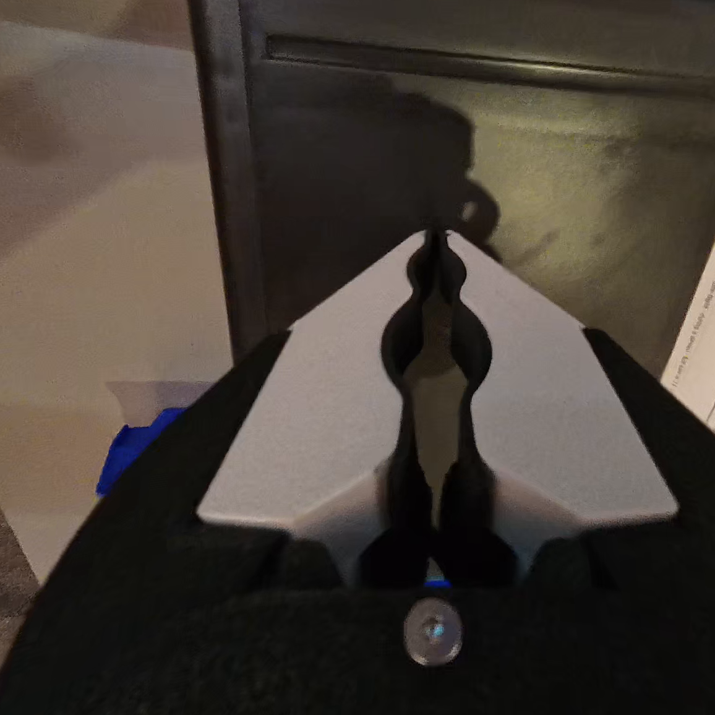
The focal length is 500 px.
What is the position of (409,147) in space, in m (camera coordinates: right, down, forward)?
(0.015, -0.060, 0.132)

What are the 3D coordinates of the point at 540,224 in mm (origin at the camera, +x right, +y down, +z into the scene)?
(58, -42, 143)

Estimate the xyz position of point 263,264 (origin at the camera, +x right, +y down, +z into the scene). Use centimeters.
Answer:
(-2.7, -3.1, 15.8)

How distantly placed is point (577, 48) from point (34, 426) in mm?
537

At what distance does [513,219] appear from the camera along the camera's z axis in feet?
0.47

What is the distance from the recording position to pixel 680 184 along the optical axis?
132 mm

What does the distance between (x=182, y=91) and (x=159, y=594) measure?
0.34 m

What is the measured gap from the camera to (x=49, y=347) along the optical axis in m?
0.46

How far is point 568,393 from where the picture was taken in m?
0.08

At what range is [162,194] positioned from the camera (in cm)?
37.0

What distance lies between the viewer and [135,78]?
0.32m

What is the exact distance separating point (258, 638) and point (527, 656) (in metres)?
0.03

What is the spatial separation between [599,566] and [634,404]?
28mm

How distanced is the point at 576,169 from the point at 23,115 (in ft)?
1.20

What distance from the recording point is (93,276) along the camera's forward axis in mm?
414

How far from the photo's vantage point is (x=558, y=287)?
0.16m

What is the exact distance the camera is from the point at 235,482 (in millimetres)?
75
